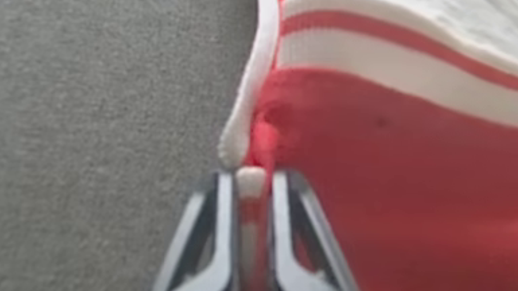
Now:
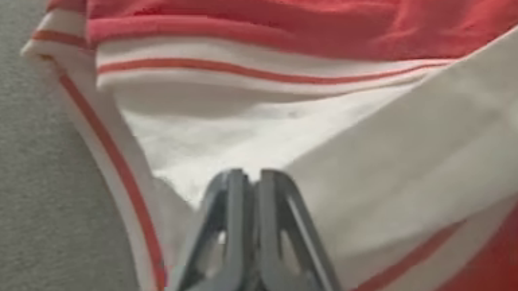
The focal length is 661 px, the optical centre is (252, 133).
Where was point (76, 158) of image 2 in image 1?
[197, 28]
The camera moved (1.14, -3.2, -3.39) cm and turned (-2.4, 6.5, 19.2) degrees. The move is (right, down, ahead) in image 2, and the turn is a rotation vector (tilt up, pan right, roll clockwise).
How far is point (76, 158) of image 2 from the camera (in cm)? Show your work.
Same point in image 1: (197, 28)
Lens distortion: small
Corrected for the turn = (197, 28) rotated by (2.4, -6.5, -19.2) degrees = (84, 35)
Disparity in y = 35 − 158 = -123 px
Pixels from centre = 35 − 133 = -98 px
Depth = (focal length × move down − pixels from centre × move ahead) / disparity = (661 × (-3.2) − (-98) × (-3.39)) / (-123) = (-2115.2 − 332.22) / (-123) = -2447.42 / (-123) = 19.9 cm
